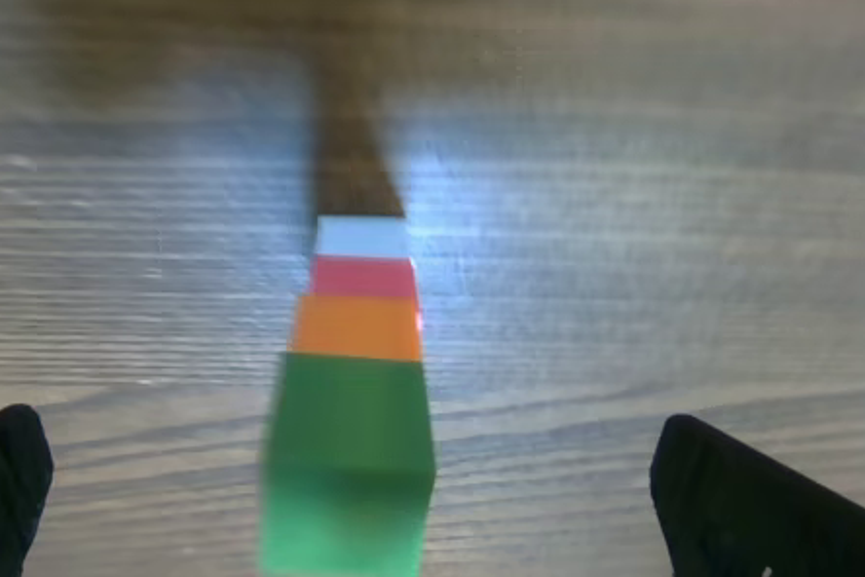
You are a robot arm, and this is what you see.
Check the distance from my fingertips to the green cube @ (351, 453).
0.4 centimetres.

